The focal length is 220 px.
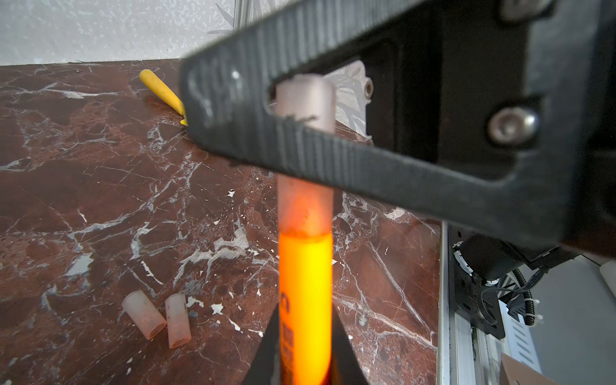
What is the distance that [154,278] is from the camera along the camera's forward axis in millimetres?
203

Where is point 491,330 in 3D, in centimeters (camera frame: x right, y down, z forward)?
(23.6, 16.6, 27.6)

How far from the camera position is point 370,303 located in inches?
10.12

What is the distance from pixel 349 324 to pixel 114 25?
2.187 feet

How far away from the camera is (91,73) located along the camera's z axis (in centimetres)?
38.3

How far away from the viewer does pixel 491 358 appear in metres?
0.258

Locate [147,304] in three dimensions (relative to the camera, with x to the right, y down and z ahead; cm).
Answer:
(-13.2, 8.8, 17.9)

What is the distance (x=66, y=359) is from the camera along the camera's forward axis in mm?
153

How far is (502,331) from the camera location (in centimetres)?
28.0

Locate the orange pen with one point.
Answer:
(305,283)

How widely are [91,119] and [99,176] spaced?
4.72 inches

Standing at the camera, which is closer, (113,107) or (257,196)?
(257,196)

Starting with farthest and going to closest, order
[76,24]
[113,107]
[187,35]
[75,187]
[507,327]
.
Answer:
1. [187,35]
2. [76,24]
3. [113,107]
4. [507,327]
5. [75,187]

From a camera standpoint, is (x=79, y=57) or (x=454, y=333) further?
(x=79, y=57)

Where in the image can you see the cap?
[305,203]

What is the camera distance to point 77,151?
268 mm

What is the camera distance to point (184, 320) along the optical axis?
0.596 ft

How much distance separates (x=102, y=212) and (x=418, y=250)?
1.374 feet

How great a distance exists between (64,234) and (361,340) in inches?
12.07
